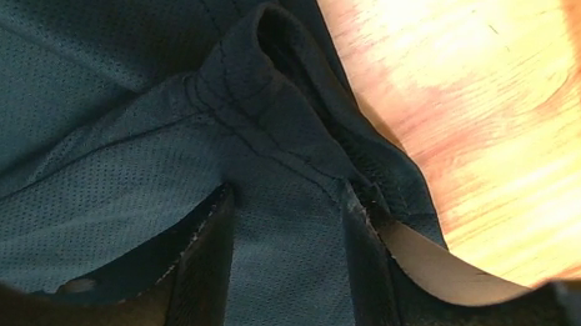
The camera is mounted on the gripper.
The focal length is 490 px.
In camera coordinates, the folded hem at pixel (271, 51) has a depth of 12.8 cm.
